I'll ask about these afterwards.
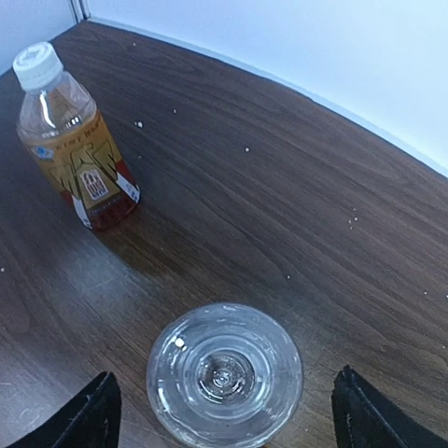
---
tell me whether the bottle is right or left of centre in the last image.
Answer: left
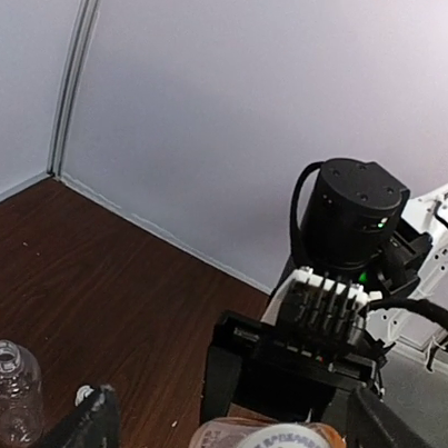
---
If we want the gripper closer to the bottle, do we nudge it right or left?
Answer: left
